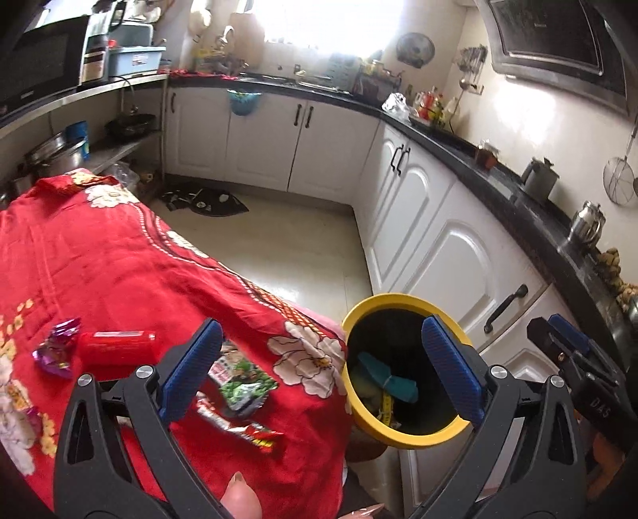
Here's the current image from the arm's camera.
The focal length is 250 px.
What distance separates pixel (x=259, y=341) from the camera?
Looks like 23.8 cm.

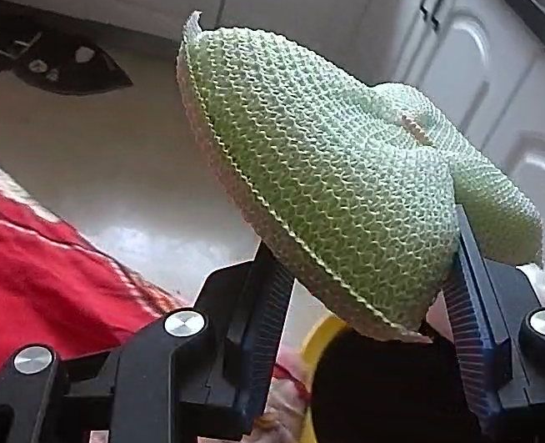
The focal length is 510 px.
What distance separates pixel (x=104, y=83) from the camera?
Looks like 140.2 cm.

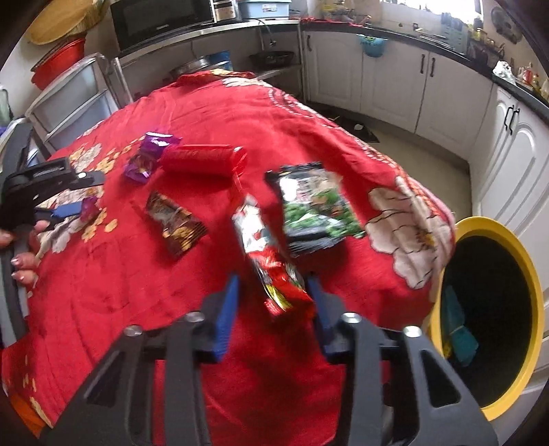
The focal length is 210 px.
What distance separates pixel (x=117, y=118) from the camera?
Looks like 40.6 cm.

